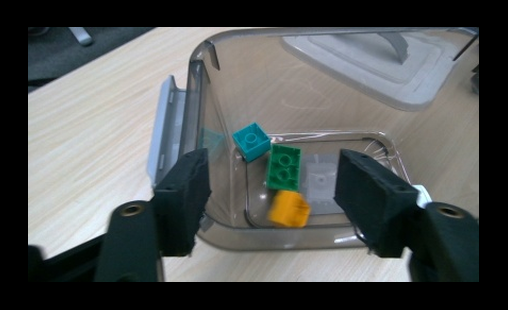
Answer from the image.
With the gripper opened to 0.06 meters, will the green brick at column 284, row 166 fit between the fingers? yes
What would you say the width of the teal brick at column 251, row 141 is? 0.035 meters
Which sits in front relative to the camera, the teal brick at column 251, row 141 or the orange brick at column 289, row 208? the orange brick
